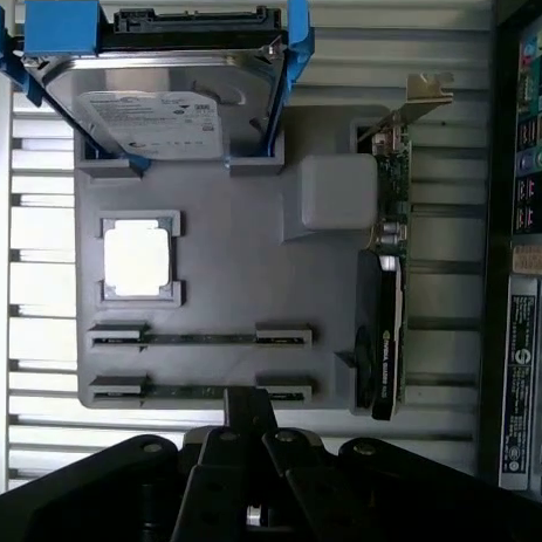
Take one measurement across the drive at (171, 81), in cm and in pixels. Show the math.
Real span ≈ 11.1 cm
Opposite edges: (19, 84), (293, 80)
Span in pixels = √((293 - 19)² + (84 - 80)²) = 274 px
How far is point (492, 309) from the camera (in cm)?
30.2
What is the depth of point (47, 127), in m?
0.327
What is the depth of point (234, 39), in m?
0.165
